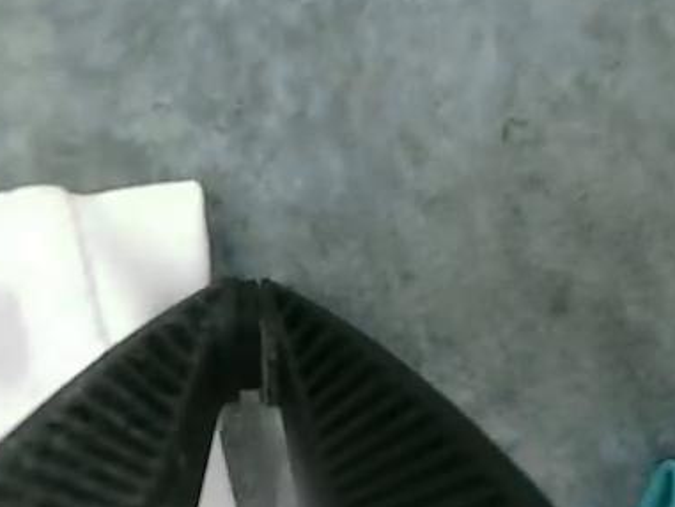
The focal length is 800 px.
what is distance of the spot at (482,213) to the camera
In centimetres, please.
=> Approximately 12 cm.
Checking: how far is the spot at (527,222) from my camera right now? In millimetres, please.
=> About 124 mm.
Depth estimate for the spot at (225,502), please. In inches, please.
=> The spot at (225,502) sits about 5 in away.
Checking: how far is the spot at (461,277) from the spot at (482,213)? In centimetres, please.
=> Straight line: 1 cm.
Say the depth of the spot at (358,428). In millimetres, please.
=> It's 99 mm away.
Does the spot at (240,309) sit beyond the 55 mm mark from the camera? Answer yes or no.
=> yes
